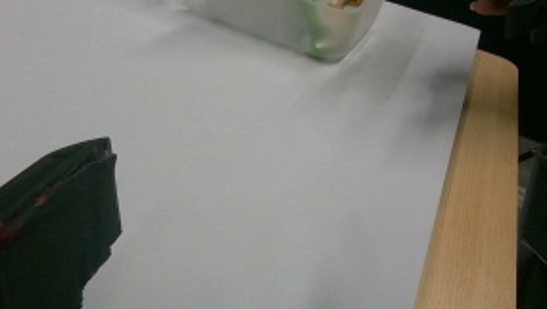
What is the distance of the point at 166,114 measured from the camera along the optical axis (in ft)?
0.903

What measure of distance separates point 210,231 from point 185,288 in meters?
0.034

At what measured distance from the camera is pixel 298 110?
30.3 centimetres

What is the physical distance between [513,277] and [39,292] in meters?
0.251

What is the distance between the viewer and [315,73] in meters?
0.349

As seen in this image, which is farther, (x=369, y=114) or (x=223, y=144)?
(x=369, y=114)

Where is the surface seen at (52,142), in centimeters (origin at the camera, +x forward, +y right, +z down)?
(23.8, -12.5, -0.7)

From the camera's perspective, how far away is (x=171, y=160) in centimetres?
24.3

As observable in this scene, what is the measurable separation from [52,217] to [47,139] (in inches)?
7.68

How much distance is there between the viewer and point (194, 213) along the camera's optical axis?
0.216 meters

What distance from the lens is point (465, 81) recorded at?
38.4cm

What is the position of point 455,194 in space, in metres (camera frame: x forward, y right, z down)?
(0.287, 0.126, 0.028)

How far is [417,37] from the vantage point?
0.449 metres

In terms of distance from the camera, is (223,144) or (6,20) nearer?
(223,144)

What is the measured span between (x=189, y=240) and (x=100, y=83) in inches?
5.87

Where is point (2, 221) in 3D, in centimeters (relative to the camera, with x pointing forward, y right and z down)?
(6.1, -3.9, 1.0)

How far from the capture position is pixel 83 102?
271 millimetres

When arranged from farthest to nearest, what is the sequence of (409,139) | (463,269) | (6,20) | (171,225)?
(6,20) → (409,139) → (463,269) → (171,225)

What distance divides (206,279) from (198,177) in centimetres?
6.5

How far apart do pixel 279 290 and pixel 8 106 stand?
0.654 ft

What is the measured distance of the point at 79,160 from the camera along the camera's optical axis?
79 mm

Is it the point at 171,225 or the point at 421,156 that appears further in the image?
the point at 421,156

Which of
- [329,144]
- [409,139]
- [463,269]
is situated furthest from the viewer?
[409,139]
